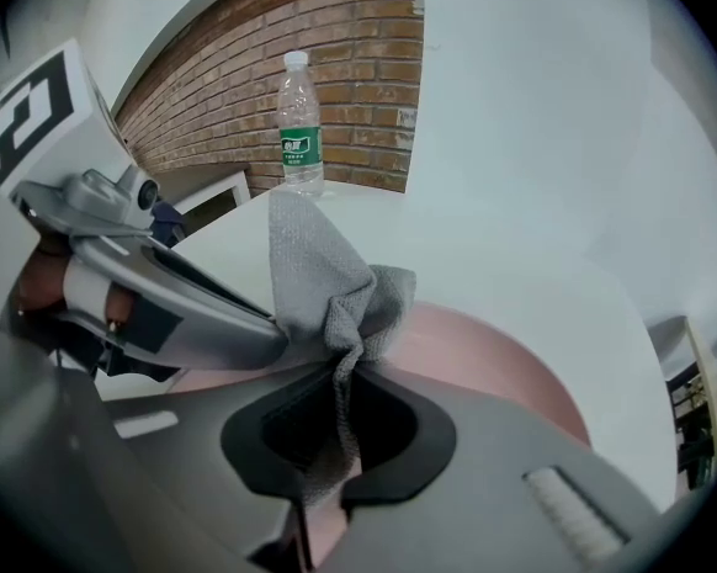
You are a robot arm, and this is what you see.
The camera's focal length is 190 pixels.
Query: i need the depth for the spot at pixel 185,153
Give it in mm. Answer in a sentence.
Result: The estimated depth of the spot at pixel 185,153 from the camera is 616 millimeters.
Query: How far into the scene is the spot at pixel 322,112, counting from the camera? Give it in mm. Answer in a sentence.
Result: In camera coordinates, the spot at pixel 322,112 has a depth of 400 millimeters.
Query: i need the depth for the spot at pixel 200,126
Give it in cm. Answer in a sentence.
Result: Along the camera's viewing axis, the spot at pixel 200,126 is 48.9 centimeters out.
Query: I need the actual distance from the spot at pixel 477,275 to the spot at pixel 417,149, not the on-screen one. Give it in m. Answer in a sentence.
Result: The 3D distance between the spot at pixel 477,275 and the spot at pixel 417,149 comes to 0.239 meters.
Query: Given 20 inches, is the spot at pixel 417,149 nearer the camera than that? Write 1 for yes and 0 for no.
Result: 1
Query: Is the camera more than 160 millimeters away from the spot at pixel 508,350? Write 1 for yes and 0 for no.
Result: 0
